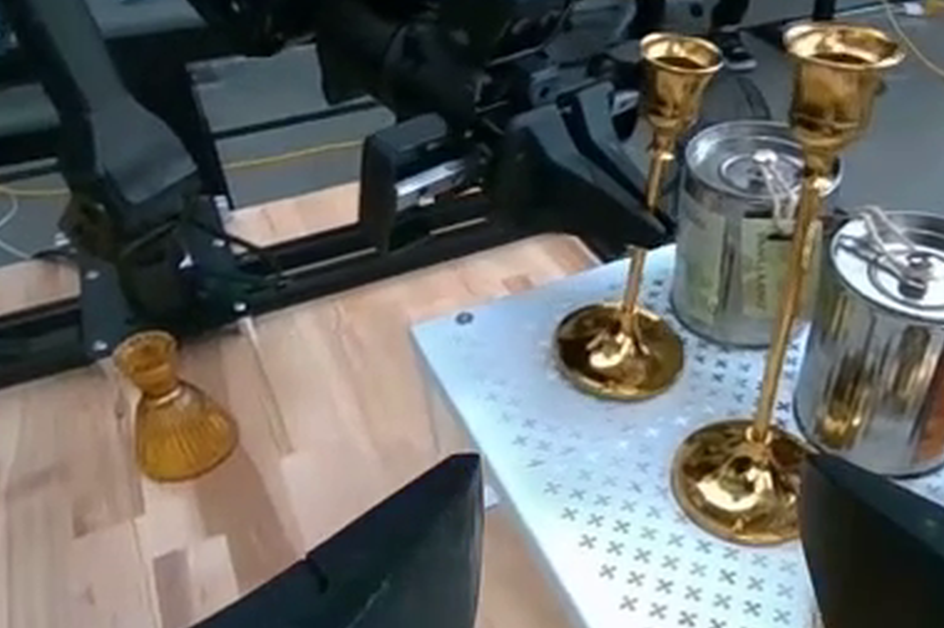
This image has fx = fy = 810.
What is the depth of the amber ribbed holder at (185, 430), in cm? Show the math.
Actual size ≈ 10.0 cm
Edges: (162, 333), (193, 476)
Size in the image = √((193 - 162)² + (476 - 333)²) = 146 px
Distance = focal length · actual size / size in the image = 810 · 10.0 / 146 = 55.5 cm
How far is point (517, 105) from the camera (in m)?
0.347
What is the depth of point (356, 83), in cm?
39.6
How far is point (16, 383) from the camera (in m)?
0.626
